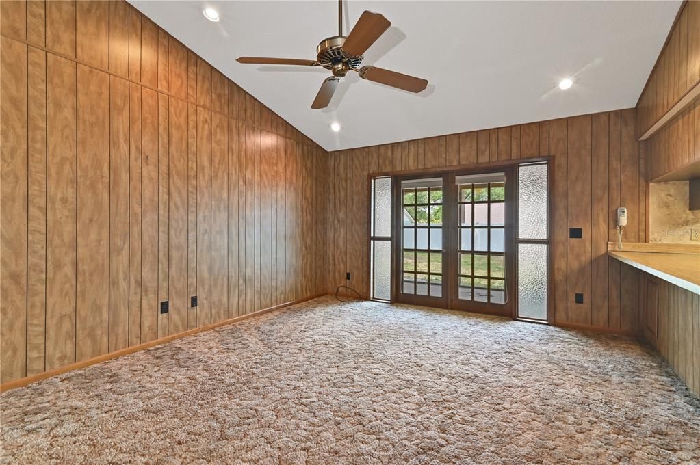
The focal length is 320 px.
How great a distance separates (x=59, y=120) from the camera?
254cm

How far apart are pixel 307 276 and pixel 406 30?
3624 mm

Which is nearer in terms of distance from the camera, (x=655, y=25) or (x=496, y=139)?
(x=655, y=25)

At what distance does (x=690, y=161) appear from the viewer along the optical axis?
7.79 ft

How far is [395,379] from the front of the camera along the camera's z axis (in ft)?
8.14

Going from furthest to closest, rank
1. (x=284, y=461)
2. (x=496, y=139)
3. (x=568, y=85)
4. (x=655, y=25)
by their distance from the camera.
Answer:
(x=496, y=139) > (x=568, y=85) > (x=655, y=25) > (x=284, y=461)

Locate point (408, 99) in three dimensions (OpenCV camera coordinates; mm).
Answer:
(705, -1594, 3832)

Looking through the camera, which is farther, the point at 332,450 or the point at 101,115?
the point at 101,115

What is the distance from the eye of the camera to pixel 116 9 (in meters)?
2.86

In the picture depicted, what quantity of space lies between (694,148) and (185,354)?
4.39 m

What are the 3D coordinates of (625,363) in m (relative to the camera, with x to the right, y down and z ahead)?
(2.39, 1.13, 2.77)

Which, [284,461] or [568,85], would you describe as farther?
[568,85]

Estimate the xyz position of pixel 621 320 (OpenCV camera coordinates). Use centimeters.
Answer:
(302, 98, 355)

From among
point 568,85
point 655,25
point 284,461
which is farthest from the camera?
point 568,85

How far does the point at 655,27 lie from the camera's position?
8.17 ft

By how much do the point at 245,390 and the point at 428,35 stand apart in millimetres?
3283

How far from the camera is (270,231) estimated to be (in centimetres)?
448

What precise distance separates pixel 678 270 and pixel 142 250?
13.8 ft

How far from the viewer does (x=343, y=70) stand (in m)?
2.29

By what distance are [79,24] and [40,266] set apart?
199 centimetres

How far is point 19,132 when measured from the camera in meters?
2.34

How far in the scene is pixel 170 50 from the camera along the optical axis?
3.30m

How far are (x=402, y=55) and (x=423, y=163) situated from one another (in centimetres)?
186
